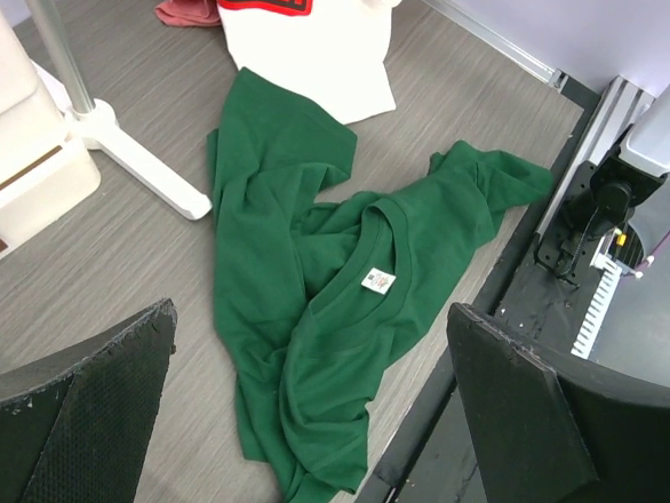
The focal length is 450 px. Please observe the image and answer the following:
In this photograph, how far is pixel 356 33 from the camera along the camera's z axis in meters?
0.646

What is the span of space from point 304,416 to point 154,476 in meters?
0.160

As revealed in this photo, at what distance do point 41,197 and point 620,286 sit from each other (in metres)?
0.721

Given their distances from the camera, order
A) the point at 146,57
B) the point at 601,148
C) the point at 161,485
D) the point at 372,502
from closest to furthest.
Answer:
the point at 161,485
the point at 372,502
the point at 146,57
the point at 601,148

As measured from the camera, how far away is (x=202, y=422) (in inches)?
18.05

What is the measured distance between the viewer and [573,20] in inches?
29.06

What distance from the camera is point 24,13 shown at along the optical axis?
59.2 centimetres

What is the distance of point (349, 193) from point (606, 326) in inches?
14.84

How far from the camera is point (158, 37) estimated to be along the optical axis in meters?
0.621

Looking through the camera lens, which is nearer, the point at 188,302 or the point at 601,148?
the point at 188,302

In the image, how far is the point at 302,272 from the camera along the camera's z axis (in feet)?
1.639

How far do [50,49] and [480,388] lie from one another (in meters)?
0.492

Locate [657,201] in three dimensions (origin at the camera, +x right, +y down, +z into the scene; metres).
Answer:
(0.490, -0.075, 0.684)

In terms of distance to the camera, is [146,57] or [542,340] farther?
[146,57]

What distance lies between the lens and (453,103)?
67.8cm

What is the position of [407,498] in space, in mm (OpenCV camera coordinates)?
(76, 261, 470)

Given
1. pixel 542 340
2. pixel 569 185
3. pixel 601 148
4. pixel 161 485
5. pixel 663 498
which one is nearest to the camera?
pixel 663 498

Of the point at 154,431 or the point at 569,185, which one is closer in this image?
the point at 154,431

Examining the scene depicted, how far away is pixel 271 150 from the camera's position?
21.98 inches

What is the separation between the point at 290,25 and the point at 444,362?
1.618ft

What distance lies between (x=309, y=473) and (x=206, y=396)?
0.132 meters

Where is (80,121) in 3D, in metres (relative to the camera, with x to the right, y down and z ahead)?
(-0.296, -0.151, 0.513)

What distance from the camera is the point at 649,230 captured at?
0.661 m
